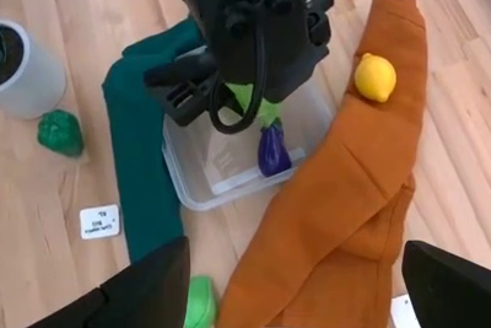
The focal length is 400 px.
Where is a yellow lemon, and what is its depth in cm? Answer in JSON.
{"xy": [376, 78], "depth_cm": 43.1}
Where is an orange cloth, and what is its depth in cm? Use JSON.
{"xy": [345, 210], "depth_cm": 38.7}
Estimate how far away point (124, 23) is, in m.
0.53
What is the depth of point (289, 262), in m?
0.40
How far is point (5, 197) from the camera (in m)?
0.49
